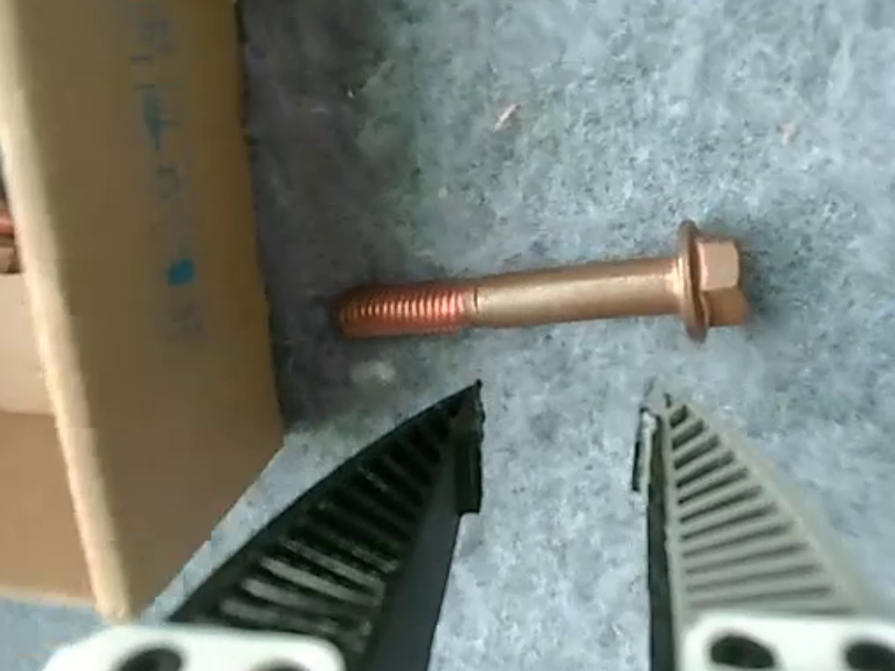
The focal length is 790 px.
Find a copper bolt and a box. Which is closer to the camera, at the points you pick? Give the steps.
Copper bolt: pixel (539, 293), depth ≈ 14.0 cm
Box: pixel (125, 217), depth ≈ 11.1 cm
Comparison: 11.1 < 14.0
Closer: box
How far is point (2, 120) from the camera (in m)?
0.093
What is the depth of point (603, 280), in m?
0.137
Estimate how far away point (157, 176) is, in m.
0.118
